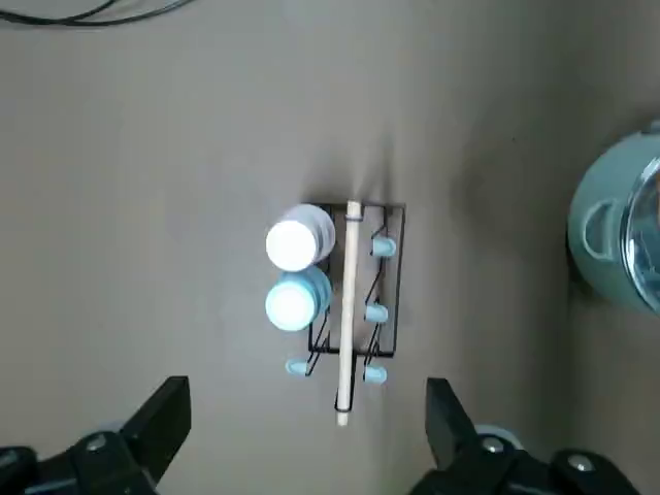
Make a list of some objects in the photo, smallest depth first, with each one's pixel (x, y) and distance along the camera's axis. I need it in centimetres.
1. white cup: [304, 235], 42.6 cm
2. light blue cup: [296, 299], 43.7 cm
3. black wire cup rack: [377, 283], 59.9 cm

